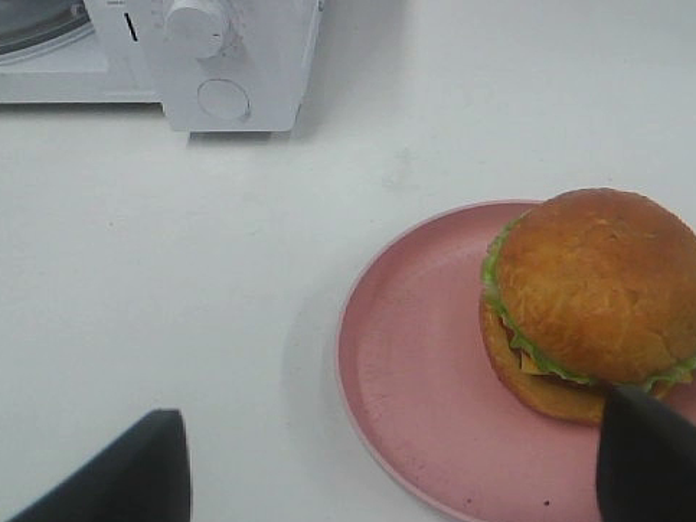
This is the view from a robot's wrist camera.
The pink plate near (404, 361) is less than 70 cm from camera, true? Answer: Yes
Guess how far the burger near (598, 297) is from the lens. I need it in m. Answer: ~0.319 m
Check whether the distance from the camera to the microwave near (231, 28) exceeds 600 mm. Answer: No
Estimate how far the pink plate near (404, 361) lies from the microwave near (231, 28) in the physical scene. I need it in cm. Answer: ~24.0 cm
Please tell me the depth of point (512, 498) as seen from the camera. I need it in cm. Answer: ~35.8 cm
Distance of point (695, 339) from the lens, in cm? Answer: ~33.1 cm
